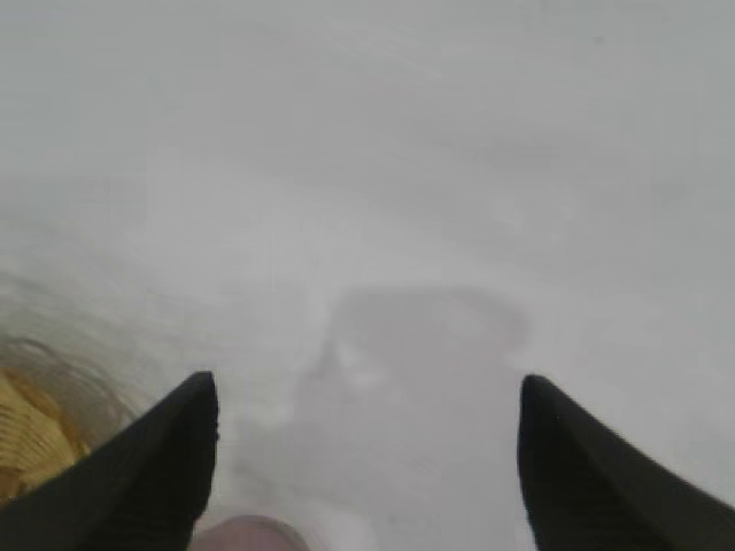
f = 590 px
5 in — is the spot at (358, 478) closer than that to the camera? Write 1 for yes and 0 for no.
0
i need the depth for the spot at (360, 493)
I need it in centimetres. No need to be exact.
27 cm
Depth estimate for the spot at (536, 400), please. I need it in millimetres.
110 mm
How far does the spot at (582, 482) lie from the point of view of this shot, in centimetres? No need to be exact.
9 cm
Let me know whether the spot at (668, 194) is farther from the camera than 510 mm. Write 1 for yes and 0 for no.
0
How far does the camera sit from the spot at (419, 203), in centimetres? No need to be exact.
30 cm
